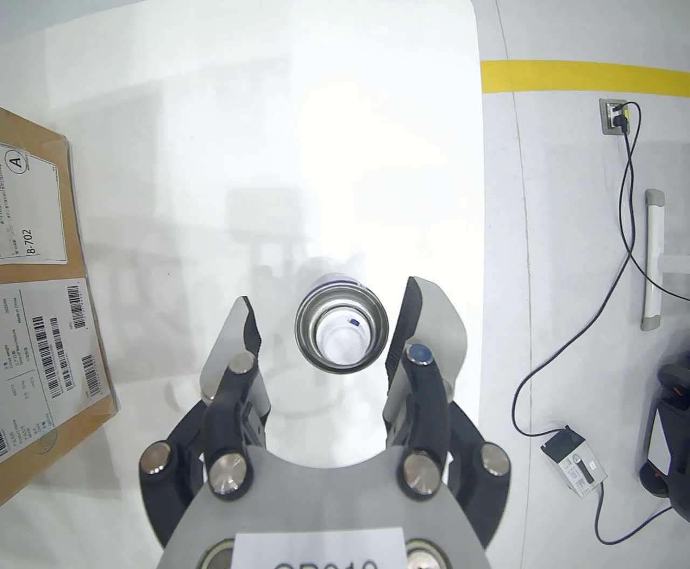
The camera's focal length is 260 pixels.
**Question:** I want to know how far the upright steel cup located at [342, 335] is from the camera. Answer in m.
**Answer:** It's about 0.113 m away.

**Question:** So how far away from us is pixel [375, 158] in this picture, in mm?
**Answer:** Pixel [375, 158] sits about 204 mm away.

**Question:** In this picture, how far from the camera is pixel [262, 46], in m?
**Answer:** 0.189 m, roughly.

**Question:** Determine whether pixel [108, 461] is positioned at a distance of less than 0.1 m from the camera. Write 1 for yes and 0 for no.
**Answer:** 0

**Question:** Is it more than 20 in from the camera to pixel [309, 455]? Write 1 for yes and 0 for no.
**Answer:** 0

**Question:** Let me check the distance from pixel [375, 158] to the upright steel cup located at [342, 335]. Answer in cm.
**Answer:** It comes to 15.4 cm.

